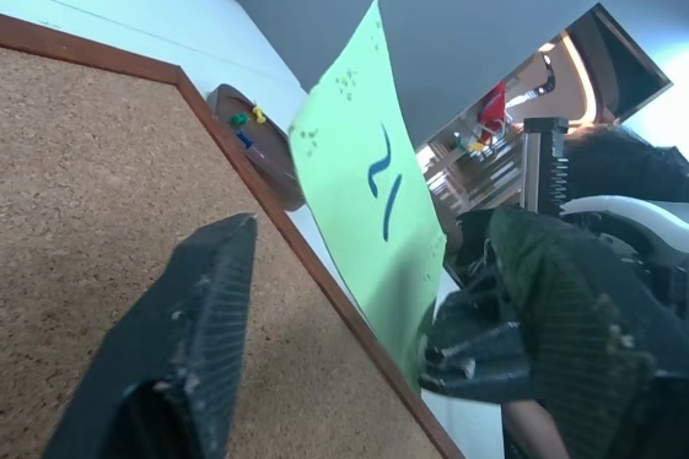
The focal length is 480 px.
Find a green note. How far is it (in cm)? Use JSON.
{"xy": [358, 171], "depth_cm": 9.7}
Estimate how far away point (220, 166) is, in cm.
26.2
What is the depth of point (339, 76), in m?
0.097
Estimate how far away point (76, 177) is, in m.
0.164
